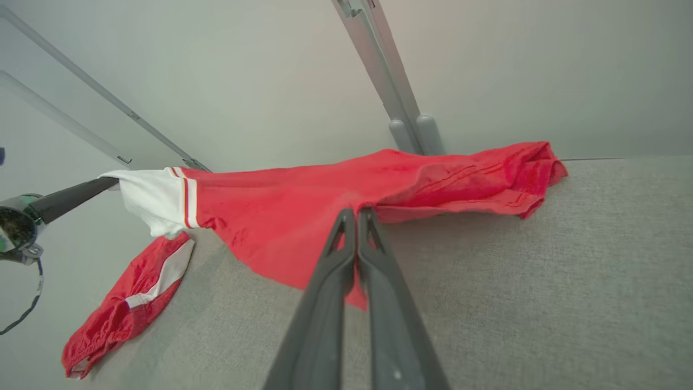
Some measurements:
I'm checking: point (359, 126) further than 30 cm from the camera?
Yes.

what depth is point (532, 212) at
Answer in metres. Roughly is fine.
0.23 m.

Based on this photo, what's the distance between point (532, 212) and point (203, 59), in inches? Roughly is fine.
29 in.

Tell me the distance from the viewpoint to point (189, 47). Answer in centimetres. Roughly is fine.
63 cm.

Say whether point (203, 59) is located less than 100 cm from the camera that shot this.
Yes.

